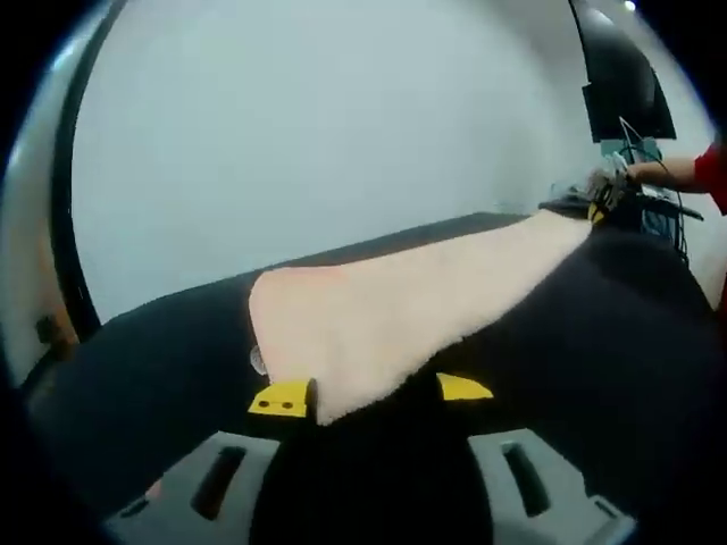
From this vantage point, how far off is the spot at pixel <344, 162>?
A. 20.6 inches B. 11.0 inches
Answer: A. 20.6 inches
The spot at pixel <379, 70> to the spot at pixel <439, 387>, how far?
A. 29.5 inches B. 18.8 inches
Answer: A. 29.5 inches
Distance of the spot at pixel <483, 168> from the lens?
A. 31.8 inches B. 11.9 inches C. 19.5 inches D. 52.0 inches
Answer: A. 31.8 inches
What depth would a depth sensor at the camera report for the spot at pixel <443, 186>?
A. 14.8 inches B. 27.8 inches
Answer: B. 27.8 inches
